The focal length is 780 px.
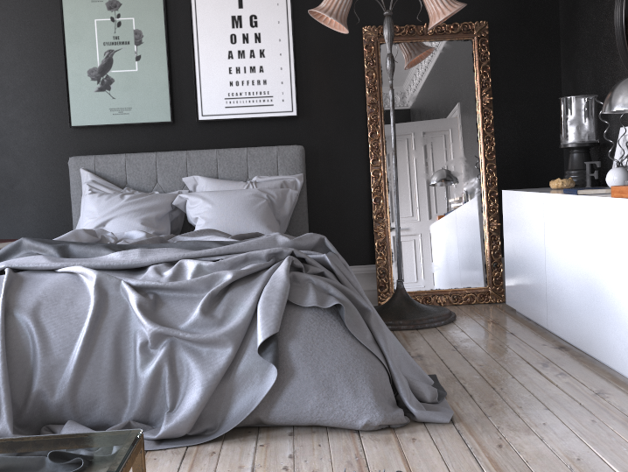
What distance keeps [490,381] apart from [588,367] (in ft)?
1.88

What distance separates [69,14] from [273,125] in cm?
175

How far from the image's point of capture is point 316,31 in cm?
602

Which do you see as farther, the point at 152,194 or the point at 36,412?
the point at 152,194

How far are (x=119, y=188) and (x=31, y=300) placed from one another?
2403mm

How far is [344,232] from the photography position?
20.2 ft

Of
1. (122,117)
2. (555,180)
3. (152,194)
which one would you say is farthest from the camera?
(122,117)

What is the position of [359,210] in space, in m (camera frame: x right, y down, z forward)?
(0.36, -0.20, 6.14)

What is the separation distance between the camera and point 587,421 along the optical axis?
10.4 feet

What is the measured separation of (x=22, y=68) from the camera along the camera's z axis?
19.6 feet

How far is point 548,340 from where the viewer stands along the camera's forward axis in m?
4.66

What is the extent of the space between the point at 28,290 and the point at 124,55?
9.60 ft

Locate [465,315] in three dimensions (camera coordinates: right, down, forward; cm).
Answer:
(109, 57, 556)

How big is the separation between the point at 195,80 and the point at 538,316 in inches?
121

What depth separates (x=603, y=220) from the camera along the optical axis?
12.5 feet

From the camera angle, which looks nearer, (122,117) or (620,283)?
(620,283)

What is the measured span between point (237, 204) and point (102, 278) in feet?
6.62

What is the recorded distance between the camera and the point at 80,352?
3.27 meters

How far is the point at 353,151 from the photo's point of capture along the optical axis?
6101 mm

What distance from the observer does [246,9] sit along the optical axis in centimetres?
594

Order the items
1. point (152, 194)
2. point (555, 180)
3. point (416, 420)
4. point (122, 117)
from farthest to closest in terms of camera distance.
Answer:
point (122, 117), point (152, 194), point (555, 180), point (416, 420)

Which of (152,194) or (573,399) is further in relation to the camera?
(152,194)

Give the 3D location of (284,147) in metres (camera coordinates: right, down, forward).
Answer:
(-0.22, -0.68, 5.94)
